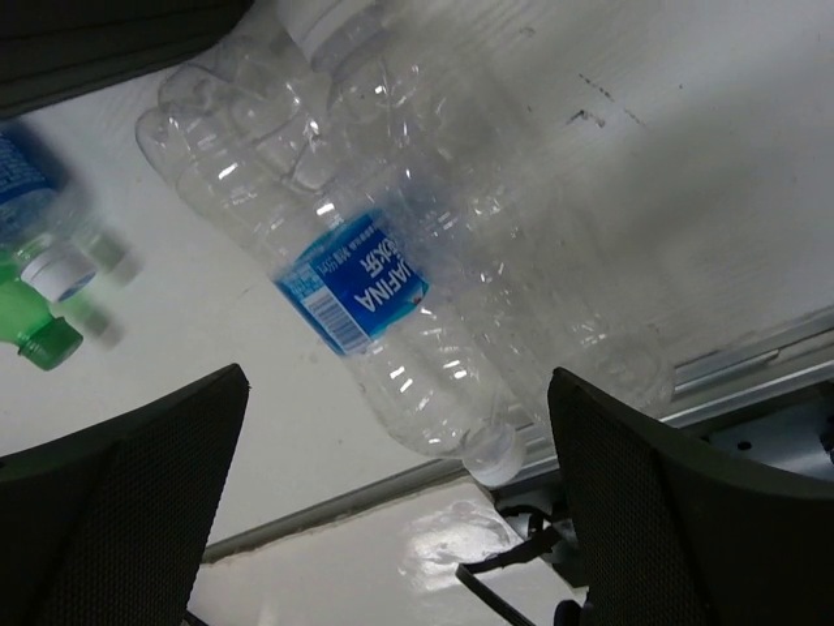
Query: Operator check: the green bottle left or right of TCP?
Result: Left.
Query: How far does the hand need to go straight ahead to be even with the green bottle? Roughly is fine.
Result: 0.10 m.
